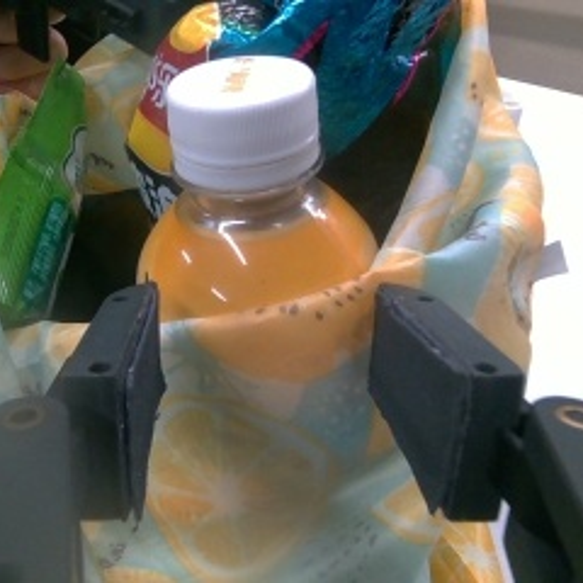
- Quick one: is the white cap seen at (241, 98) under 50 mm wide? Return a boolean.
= true
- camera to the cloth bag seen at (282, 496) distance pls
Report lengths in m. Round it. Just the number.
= 0.12
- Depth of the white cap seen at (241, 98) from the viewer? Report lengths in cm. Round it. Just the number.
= 9
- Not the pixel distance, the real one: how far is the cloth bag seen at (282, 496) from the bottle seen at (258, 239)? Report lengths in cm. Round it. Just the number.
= 6
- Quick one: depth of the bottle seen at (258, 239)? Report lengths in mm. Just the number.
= 100
